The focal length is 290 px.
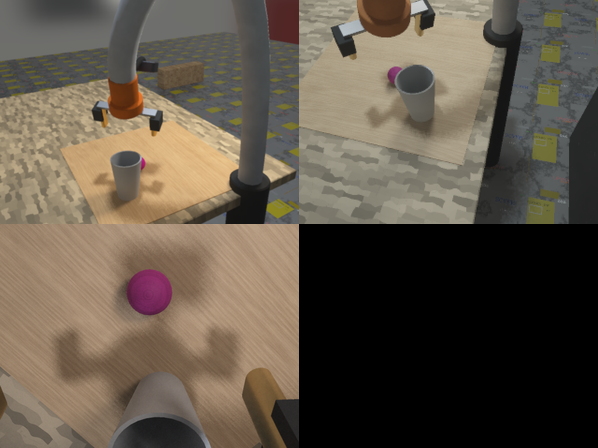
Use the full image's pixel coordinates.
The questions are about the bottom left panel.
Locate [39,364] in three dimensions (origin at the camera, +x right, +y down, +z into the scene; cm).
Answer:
(-10.3, 2.7, 26.9)

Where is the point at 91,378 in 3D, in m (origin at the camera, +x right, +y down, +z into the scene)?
(-0.054, 0.040, 0.270)

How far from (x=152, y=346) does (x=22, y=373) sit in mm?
127

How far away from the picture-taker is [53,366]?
269 millimetres

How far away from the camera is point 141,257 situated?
0.241 meters

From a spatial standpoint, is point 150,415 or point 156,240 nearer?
point 150,415

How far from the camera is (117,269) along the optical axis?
244 mm

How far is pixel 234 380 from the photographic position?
0.264 m

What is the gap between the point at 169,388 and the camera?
0.725 ft

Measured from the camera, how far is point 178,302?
24.9 cm

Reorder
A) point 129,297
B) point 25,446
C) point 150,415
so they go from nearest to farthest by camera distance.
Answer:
1. point 150,415
2. point 129,297
3. point 25,446

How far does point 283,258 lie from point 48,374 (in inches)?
9.13

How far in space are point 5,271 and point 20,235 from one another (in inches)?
1.33

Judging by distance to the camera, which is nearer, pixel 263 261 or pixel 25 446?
pixel 263 261

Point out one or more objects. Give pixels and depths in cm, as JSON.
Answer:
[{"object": "cup", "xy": [159, 402], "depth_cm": 18.8}, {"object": "ball", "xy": [149, 292], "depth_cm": 21.2}]

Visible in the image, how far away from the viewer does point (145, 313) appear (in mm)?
225

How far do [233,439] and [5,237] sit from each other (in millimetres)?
277

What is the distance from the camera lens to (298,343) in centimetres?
25.3
